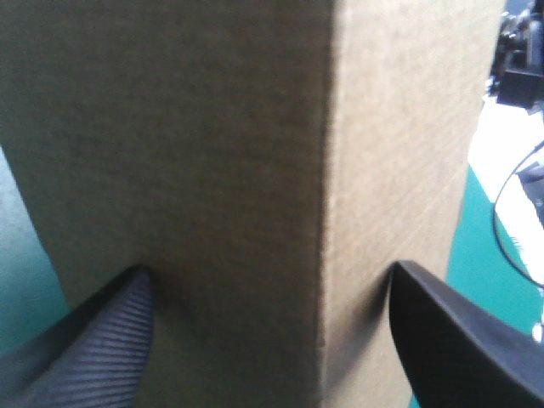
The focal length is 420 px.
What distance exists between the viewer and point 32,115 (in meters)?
0.12

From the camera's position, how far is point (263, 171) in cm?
8.2

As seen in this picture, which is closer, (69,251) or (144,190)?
(144,190)

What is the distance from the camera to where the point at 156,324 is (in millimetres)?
132

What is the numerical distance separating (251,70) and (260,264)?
0.139ft

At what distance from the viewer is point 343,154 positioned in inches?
3.02

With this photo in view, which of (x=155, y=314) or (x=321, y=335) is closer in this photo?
(x=321, y=335)

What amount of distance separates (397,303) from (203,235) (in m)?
0.06

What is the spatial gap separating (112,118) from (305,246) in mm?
57

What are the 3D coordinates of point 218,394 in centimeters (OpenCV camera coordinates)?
(-1.6, 6.5, 13.0)

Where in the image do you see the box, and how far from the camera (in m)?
[256, 127], 0.079 m

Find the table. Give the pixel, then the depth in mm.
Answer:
(17,256), 332 mm

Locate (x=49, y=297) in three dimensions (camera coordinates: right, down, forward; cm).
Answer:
(-17.2, 9.0, 33.4)

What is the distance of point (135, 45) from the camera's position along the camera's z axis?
88 millimetres

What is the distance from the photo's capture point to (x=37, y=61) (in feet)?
0.37

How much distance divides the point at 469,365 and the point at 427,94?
0.06m

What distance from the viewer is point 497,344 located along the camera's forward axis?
7.6 cm

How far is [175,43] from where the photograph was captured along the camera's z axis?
3.24 inches
